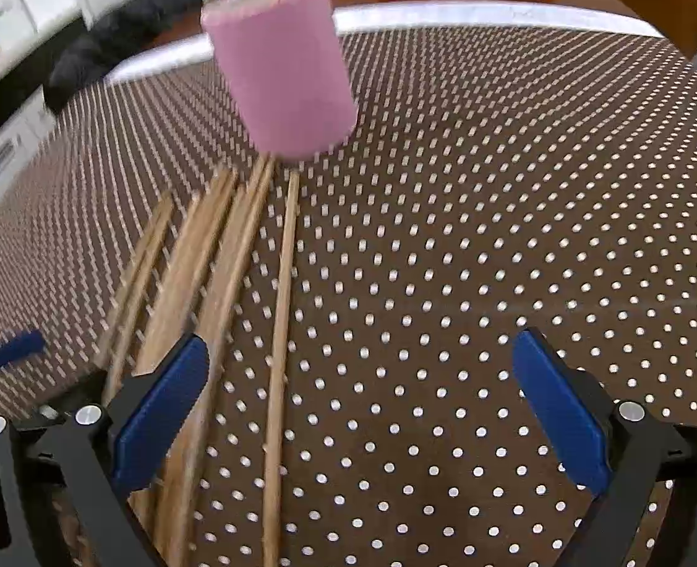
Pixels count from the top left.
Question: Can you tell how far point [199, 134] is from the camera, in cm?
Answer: 29.1 cm

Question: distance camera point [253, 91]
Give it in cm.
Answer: 20.2 cm

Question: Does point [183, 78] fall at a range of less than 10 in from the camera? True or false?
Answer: false

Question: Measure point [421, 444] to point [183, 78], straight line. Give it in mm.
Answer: 443 mm

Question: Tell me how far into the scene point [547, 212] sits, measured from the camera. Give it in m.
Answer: 0.179 m

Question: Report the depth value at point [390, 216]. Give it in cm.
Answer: 20.0 cm

